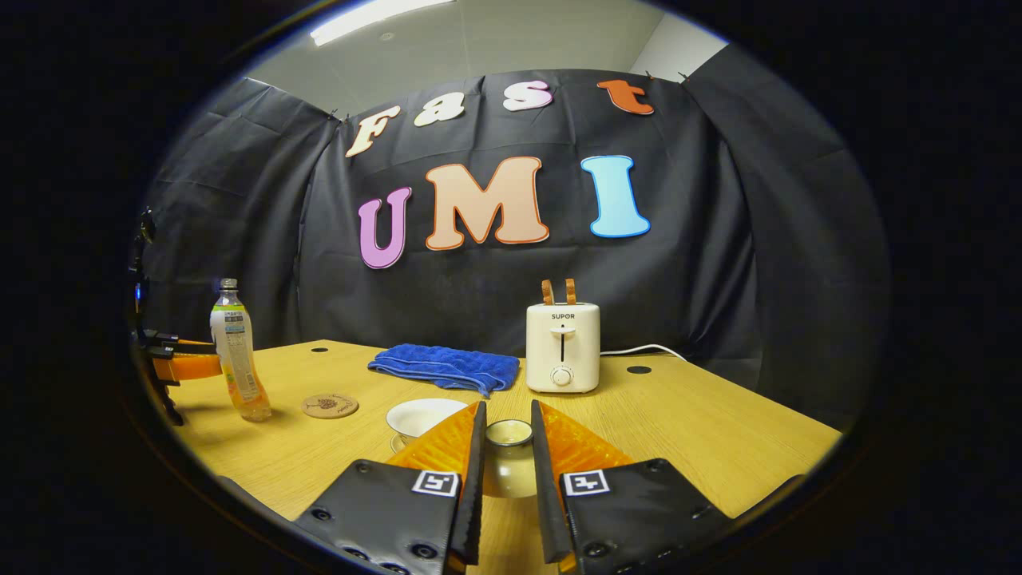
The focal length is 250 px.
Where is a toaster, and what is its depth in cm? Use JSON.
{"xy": [562, 324], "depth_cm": 39.4}
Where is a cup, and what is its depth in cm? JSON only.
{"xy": [509, 468], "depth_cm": 9.2}
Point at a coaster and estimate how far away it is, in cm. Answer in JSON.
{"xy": [328, 406], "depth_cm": 28.1}
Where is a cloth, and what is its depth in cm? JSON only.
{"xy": [459, 370], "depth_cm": 47.7}
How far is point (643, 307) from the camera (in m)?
0.61
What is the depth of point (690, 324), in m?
0.57
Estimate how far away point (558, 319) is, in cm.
39.7
